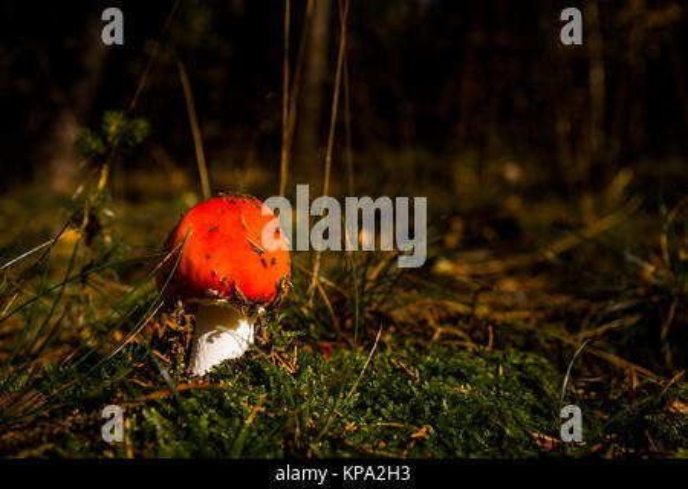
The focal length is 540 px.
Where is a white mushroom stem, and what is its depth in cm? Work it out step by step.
Location: (219, 336)
Endpoints: (190, 372), (239, 310)
Size in pixels = √((239 - 190)² + (372 - 310)²) = 79 px
Real size ≈ 4.0 cm
Depth = focal length × real size / size in pixels = 540 × 4.0 / 79 = 27.3 cm
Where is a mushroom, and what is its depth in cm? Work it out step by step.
Location: (225, 274)
Endpoints: (207, 372), (236, 194)
Size in pixels = √((236 - 207)² + (372 - 194)²) = 180 px
Real size ≈ 8.6 cm
Depth = focal length × real size / size in pixels = 540 × 8.6 / 180 = 25.8 cm
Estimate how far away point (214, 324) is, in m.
0.273
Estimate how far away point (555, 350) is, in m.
0.346
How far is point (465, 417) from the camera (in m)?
0.260
